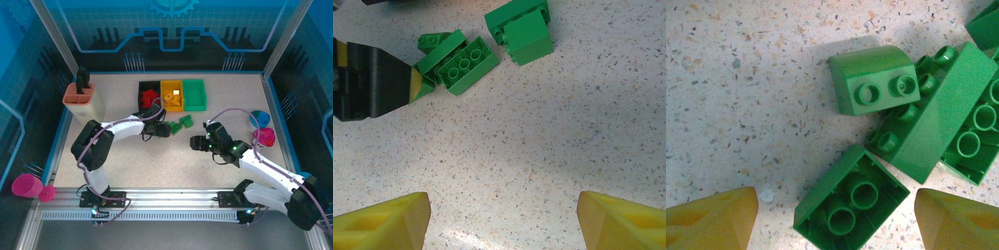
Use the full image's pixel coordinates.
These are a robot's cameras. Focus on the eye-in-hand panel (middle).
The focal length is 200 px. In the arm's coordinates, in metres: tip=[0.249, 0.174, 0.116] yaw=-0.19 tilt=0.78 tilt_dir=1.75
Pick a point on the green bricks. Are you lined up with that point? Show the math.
Green bricks: pixel (463, 63)
Where the gripper would land if lowered straight down: (541, 191)
Error right in the image ≈ -0.074 m
Error up in the image ≈ 0.138 m
Image right, in the arm's axes = (cos(yaw), sin(yaw)) = (cos(-0.19), sin(-0.19)) = (0.982, -0.189)
Image up, in the arm's axes = (-sin(yaw), cos(yaw)) = (0.189, 0.982)
Move = error right × image right + error up × image up = -0.074 × (0.982, -0.189) + 0.138 × (0.189, 0.982) = (-0.047, 0.150) m
New position = tip + move = (0.249, 0.174) + (-0.047, 0.150) = (0.202, 0.324) m
Length of the move = √((-0.047)² + 0.150²) = 0.157 m
Lined up (within 0.02 m)? 0.157 ≥ 0.02, so no
